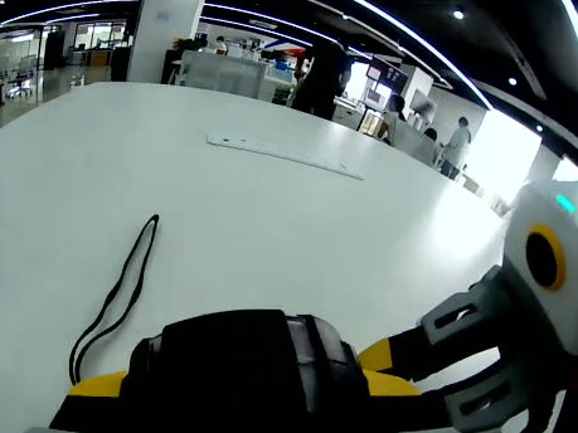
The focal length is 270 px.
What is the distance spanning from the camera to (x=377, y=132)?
3.205m

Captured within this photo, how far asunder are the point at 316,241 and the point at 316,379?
0.205 meters

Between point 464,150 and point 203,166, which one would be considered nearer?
point 203,166

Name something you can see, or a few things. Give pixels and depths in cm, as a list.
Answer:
- rubbery case (233, 409): 4.7 cm

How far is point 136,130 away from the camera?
14.29 inches

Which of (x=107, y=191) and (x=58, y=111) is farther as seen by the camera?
(x=58, y=111)

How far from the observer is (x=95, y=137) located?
0.304m

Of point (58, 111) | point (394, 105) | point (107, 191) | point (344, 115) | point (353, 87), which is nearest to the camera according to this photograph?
point (107, 191)

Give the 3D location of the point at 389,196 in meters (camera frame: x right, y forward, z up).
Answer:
(0.196, 0.489, 0.042)

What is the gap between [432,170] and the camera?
1203 millimetres

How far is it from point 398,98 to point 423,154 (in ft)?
5.925

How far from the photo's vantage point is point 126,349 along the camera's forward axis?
11.1cm

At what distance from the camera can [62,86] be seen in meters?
2.992

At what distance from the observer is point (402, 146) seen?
138.6cm

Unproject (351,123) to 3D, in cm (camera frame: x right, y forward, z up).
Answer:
(83.7, 326.4, 121.9)

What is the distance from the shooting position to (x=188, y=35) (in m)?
3.939

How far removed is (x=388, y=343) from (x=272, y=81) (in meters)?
3.109

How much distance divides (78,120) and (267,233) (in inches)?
16.57
